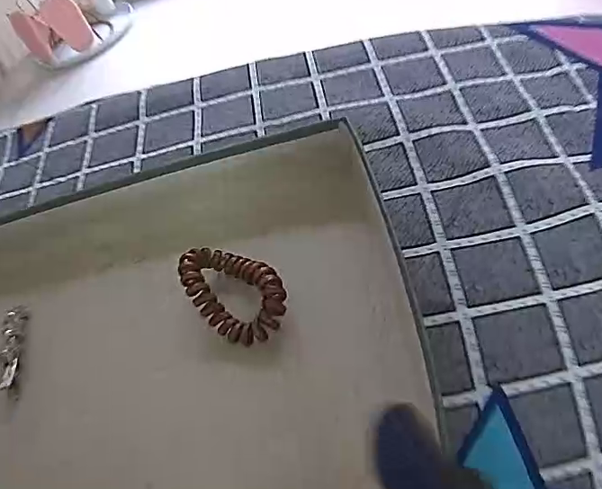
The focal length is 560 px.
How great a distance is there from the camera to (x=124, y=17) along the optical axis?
174.4 cm

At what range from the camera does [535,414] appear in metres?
0.206

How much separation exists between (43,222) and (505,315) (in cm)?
25.7

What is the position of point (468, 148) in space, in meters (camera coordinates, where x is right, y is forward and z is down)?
(0.096, 0.299, -0.053)

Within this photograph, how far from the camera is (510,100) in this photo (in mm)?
318

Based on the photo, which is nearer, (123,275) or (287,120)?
(123,275)

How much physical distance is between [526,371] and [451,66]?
0.212m

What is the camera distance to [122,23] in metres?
1.713

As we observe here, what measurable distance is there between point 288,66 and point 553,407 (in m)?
0.284

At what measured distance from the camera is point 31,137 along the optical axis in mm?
410

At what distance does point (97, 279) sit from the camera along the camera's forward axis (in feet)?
0.962

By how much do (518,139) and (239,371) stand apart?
0.201 m

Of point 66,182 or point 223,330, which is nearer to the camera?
point 223,330

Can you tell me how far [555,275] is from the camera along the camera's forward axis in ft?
0.797

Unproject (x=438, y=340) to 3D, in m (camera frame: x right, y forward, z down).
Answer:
(0.062, 0.237, 0.041)

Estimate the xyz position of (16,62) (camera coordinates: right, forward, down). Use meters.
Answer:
(-1.003, 1.747, -0.685)

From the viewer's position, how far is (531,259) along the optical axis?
0.824 ft

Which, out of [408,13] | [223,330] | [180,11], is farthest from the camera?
[180,11]

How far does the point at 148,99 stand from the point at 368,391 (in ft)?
0.917

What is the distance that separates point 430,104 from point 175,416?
0.765 feet

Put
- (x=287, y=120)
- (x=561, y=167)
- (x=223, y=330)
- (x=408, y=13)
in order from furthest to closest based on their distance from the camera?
(x=408, y=13)
(x=287, y=120)
(x=561, y=167)
(x=223, y=330)

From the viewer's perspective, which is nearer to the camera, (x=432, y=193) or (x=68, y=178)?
(x=432, y=193)

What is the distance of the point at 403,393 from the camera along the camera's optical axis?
22.3 cm
